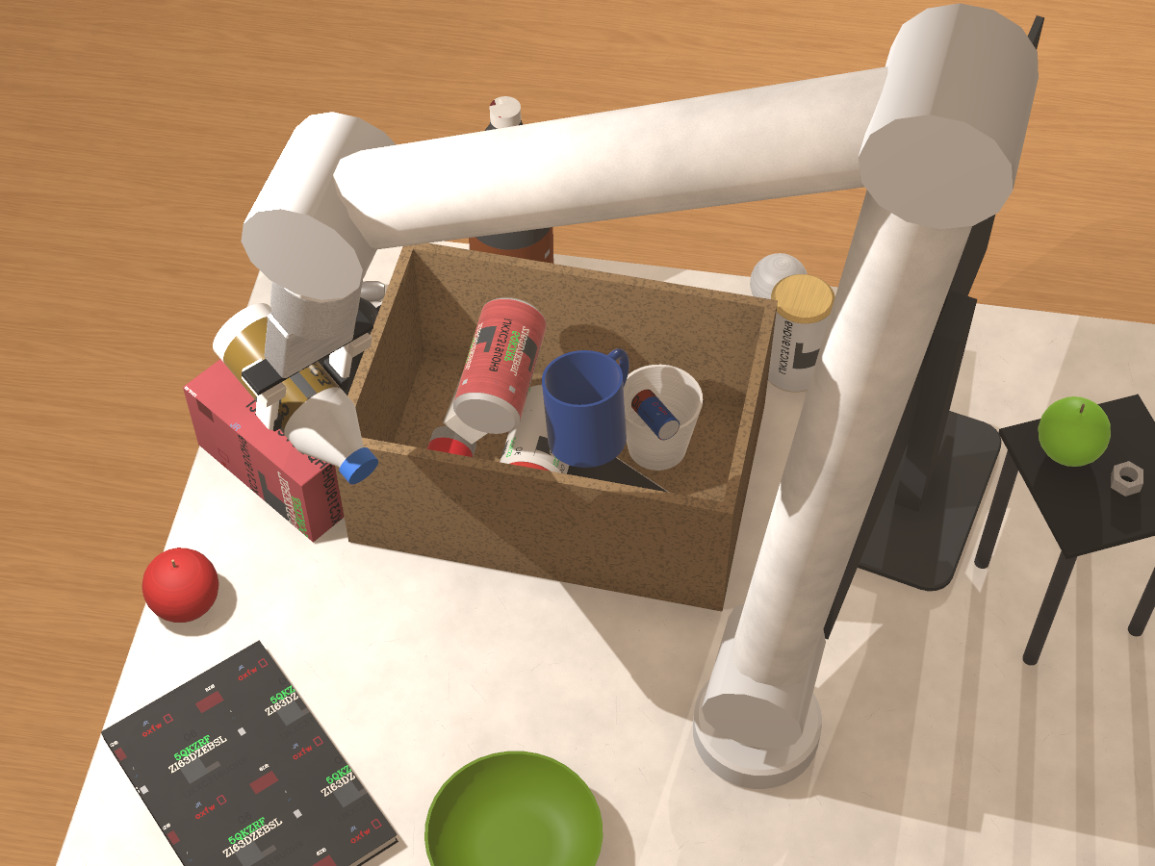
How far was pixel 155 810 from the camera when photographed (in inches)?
68.42

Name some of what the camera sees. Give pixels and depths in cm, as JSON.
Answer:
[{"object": "bottle", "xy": [304, 401], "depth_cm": 154.8}, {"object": "can", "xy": [798, 329], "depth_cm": 195.3}]

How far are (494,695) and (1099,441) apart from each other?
0.606 meters

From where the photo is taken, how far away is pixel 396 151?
4.286 feet

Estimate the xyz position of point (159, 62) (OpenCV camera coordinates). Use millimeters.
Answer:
(-745, -661, 3422)

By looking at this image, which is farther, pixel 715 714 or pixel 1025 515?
pixel 1025 515

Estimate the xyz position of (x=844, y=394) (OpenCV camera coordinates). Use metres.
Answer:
(0.183, -0.026, 1.319)

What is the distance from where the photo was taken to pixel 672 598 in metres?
1.878

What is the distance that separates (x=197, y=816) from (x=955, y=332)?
811mm

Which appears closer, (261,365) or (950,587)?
(261,365)

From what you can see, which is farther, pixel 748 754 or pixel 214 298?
pixel 214 298

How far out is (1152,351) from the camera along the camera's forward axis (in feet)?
6.799

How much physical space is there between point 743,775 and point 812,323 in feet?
1.561

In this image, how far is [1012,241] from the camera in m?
3.160

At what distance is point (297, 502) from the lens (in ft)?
6.179

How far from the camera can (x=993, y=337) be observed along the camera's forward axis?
6.841 feet

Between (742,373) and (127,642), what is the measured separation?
1.147m

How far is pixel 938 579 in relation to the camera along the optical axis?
1.889 metres
